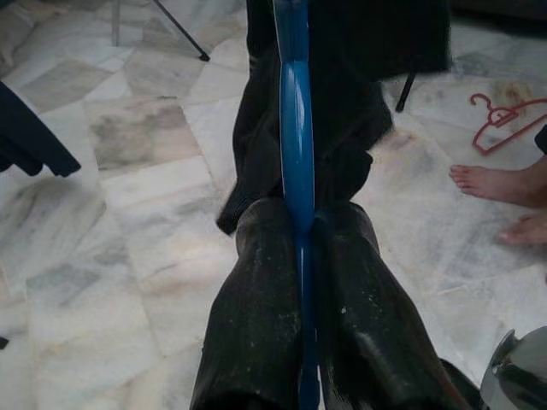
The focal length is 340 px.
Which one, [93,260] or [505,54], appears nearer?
[93,260]

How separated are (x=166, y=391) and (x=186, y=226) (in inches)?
15.02

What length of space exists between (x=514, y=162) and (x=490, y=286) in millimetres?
380

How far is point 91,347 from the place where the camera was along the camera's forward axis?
2.520 feet

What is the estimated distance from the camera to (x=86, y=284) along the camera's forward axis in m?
0.84

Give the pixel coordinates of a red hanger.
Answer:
(504,119)

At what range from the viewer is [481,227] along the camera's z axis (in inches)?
33.00

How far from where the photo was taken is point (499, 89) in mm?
1041

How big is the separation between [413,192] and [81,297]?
87.3 cm

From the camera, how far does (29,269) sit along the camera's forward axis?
0.87 m

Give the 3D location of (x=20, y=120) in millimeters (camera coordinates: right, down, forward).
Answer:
(-571, -200, 770)

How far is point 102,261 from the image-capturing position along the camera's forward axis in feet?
2.85

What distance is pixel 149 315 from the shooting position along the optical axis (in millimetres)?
793

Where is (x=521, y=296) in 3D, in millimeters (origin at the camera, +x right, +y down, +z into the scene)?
(549, 193, 749)

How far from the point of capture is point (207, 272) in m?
0.83

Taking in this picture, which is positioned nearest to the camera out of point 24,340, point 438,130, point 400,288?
point 400,288

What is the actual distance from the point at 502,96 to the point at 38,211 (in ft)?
4.60

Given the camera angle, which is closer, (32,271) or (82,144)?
(32,271)
